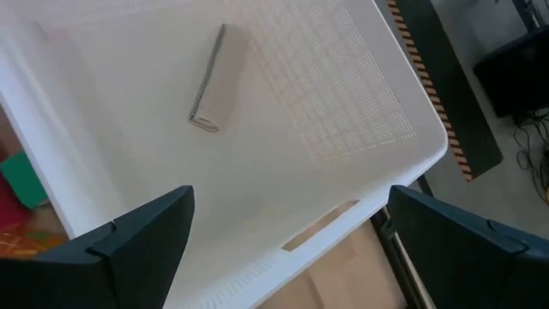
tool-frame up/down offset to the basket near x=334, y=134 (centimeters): down: 5.3
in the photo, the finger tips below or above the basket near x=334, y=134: below
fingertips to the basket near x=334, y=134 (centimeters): 28.5
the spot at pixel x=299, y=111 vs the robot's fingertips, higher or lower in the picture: higher
